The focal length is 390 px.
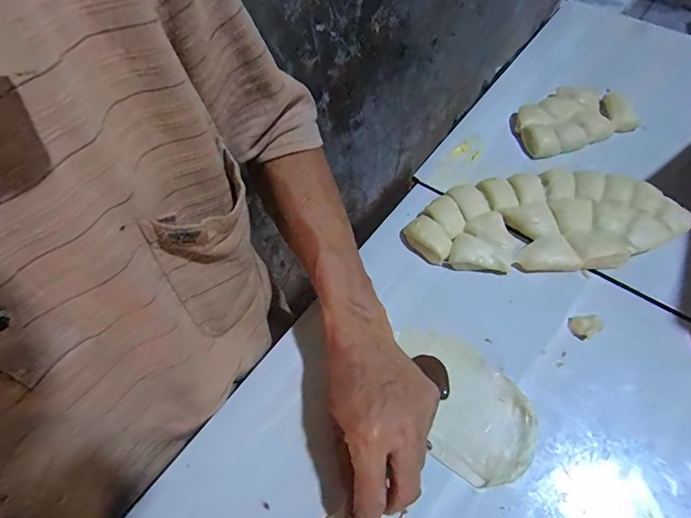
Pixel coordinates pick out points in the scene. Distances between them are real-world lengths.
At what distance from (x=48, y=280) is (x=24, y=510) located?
151 millimetres

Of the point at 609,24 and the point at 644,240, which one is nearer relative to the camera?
the point at 644,240

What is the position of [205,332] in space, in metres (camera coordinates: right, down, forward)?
(-0.105, 0.057, 0.312)

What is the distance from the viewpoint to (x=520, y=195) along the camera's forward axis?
0.39m

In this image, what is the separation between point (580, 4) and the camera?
0.42m

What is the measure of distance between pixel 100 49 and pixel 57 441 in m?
0.22

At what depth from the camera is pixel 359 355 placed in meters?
0.28

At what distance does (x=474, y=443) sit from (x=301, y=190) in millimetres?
248

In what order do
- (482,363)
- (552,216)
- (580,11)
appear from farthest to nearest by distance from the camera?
1. (580,11)
2. (552,216)
3. (482,363)

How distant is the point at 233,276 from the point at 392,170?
0.23 meters

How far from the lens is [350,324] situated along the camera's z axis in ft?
0.97

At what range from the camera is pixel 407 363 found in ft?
0.94

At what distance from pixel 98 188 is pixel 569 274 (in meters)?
0.38

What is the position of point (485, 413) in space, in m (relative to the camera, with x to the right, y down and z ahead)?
(0.116, 0.127, 0.308)

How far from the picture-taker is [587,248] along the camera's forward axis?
35.9 cm

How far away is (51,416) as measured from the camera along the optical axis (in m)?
0.24

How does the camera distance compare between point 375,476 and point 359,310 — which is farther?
point 359,310

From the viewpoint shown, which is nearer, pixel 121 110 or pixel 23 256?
pixel 23 256

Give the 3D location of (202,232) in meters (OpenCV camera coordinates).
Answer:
(-0.087, -0.016, 0.252)

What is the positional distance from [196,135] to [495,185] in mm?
299

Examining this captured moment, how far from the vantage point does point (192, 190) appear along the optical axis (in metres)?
0.27

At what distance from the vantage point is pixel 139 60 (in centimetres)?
22.0

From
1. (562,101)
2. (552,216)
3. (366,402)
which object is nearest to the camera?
(366,402)
